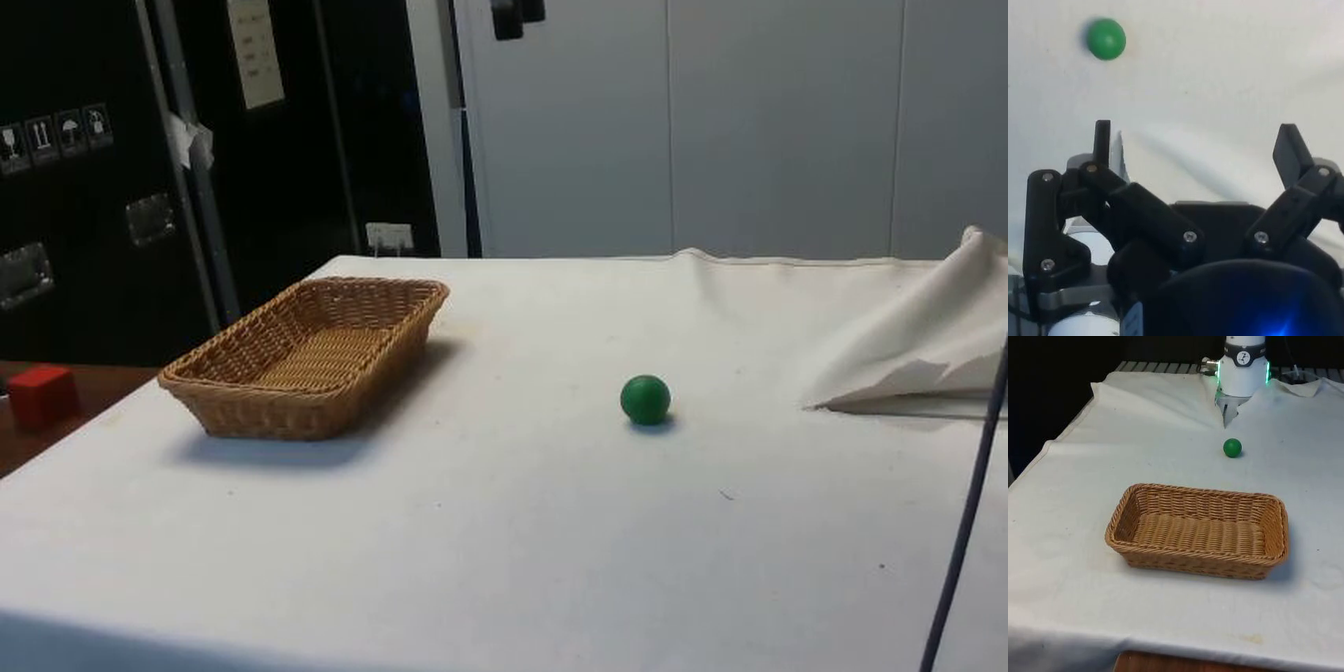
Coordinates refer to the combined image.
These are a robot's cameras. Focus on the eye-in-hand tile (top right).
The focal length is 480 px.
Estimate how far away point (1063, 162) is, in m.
0.67
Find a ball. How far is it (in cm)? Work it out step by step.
Pixel: (1106, 39)
Opposite edges: (1086, 39), (1125, 39)
Apparent size = 1125 − 1086 = 39 px
True size ≈ 4.2 cm
Depth = focal length × true size ÷ apparent size = 480 × 4.2 ÷ 39 = 51.7 cm
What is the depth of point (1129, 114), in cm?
62.4
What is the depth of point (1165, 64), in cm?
58.1
